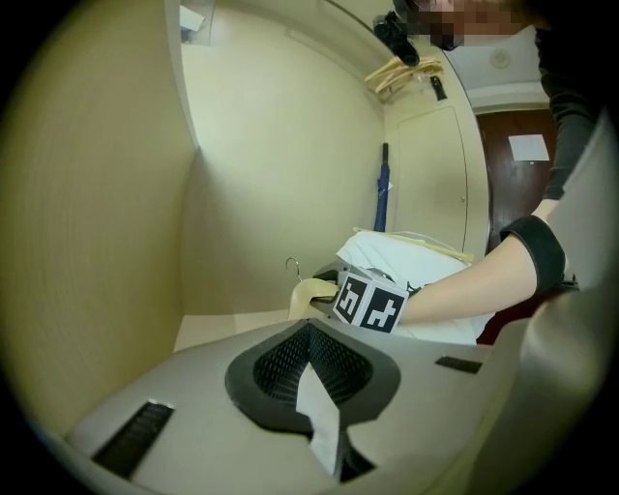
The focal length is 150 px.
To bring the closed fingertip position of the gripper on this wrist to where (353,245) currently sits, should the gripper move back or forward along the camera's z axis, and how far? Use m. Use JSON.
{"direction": "forward", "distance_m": 0.393}

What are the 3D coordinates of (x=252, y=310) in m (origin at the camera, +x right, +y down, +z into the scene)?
(-0.199, 0.237, 0.479)

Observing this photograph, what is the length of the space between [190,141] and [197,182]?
125 mm

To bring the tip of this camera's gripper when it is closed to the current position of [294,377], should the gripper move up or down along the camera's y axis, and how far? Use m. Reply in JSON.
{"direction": "down", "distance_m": 0.038}

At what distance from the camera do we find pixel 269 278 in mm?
498

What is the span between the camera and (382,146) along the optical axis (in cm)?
76.6

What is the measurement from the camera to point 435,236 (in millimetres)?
567

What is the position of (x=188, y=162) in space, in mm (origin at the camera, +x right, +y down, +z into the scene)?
(-312, -214, 286)

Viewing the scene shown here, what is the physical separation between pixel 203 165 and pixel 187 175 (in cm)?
6.7

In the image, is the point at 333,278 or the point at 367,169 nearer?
the point at 333,278

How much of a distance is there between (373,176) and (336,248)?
478mm

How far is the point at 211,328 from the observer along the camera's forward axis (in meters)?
0.378

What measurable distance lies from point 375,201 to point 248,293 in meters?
0.765

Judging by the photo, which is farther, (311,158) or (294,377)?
(311,158)

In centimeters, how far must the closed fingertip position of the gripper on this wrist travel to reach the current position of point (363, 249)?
40.0

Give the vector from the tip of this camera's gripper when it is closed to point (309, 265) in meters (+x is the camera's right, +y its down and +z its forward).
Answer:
(-0.002, 0.028, 0.465)

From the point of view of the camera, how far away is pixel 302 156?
50.7 cm

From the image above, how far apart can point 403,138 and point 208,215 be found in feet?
3.551

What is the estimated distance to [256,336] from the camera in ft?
0.253

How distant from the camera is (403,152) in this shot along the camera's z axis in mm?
690

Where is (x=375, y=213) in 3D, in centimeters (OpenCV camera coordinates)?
(37.4, -17.7, 76.0)

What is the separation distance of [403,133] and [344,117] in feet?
1.342

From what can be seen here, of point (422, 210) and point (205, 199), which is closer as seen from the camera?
point (205, 199)

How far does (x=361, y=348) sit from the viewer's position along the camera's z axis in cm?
6.3

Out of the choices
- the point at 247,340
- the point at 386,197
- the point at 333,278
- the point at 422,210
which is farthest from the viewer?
the point at 386,197

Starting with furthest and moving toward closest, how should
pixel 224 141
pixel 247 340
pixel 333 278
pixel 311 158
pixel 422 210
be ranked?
1. pixel 422 210
2. pixel 311 158
3. pixel 224 141
4. pixel 333 278
5. pixel 247 340

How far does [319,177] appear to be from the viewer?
556 millimetres
